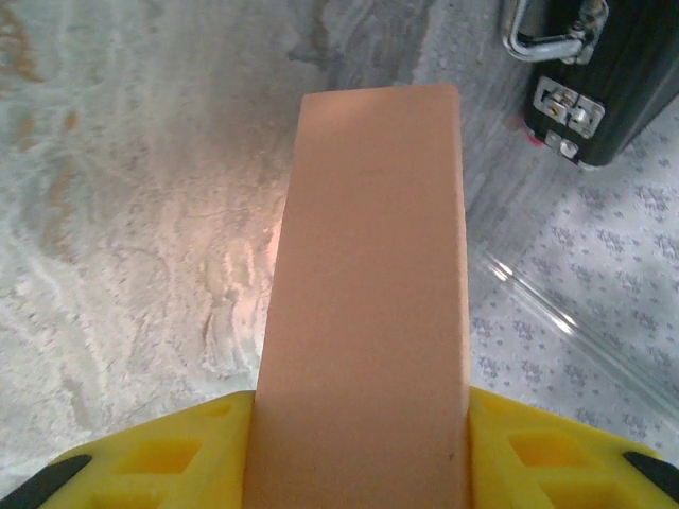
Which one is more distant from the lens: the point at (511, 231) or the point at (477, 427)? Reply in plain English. It's the point at (511, 231).
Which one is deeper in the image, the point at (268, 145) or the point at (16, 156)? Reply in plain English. That's the point at (268, 145).
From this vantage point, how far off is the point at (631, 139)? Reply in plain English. About 0.26 m.
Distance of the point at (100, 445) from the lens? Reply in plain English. Approximately 0.07 m.
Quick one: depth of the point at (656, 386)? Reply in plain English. Roughly 0.80 m from the viewpoint.
